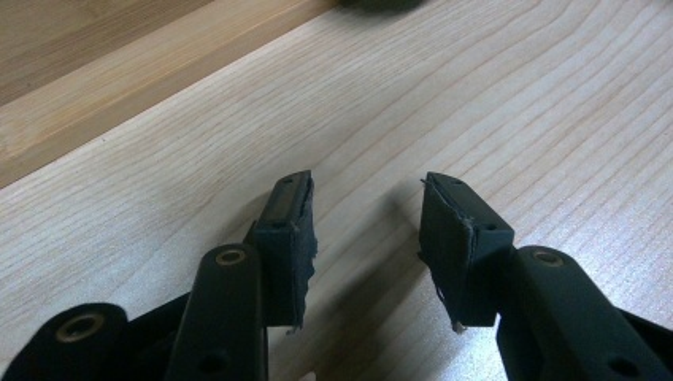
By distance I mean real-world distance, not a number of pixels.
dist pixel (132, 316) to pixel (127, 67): 0.084 metres
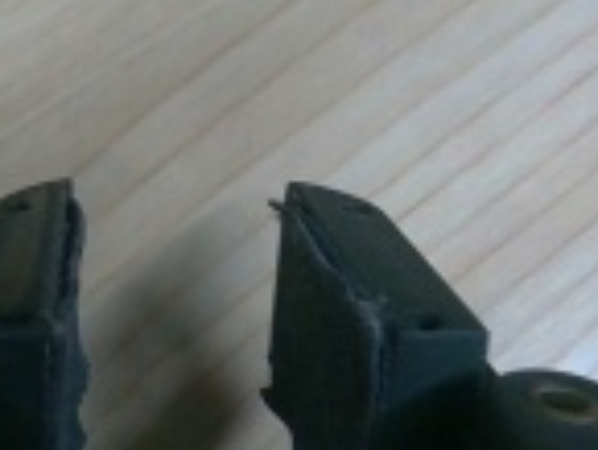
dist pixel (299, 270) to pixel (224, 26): 0.060 metres
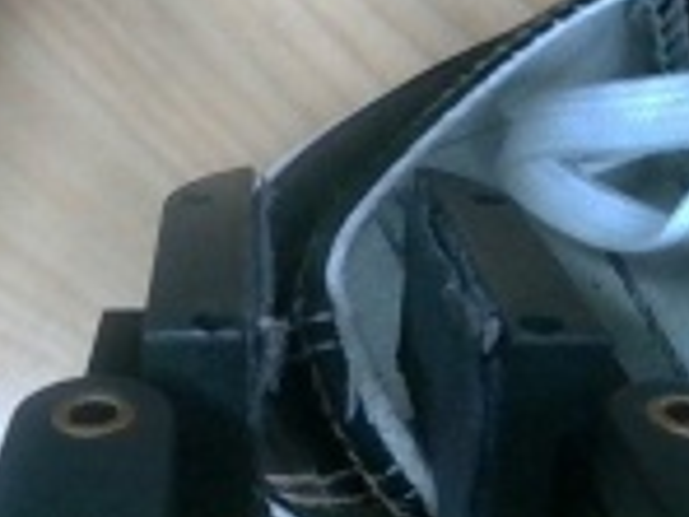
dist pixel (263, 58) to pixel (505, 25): 0.044 metres
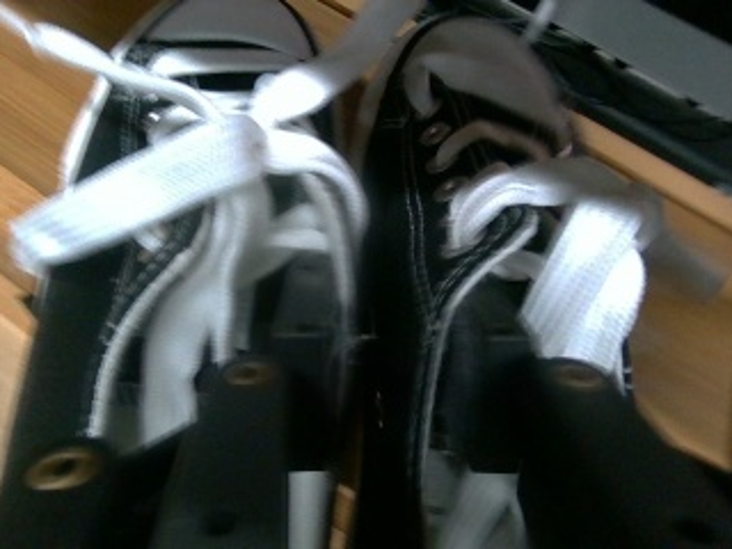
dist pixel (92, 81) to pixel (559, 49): 1.840 metres
